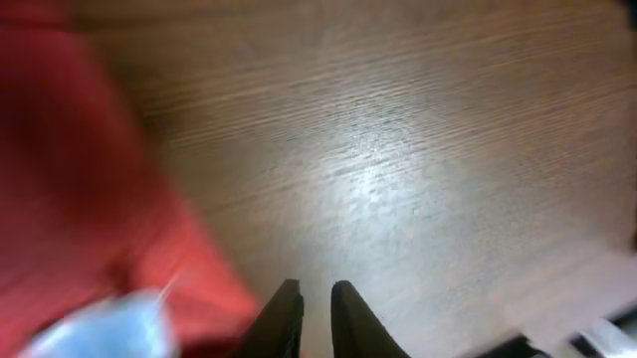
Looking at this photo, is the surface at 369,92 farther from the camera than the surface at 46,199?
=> yes
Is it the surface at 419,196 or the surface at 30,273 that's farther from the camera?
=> surface at 419,196
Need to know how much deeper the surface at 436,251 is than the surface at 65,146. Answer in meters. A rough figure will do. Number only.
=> 0.10
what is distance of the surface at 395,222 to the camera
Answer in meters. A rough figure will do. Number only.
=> 0.17
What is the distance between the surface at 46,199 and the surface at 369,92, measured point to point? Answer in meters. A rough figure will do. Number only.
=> 0.12
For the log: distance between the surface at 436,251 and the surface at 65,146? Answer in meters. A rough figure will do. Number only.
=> 0.19
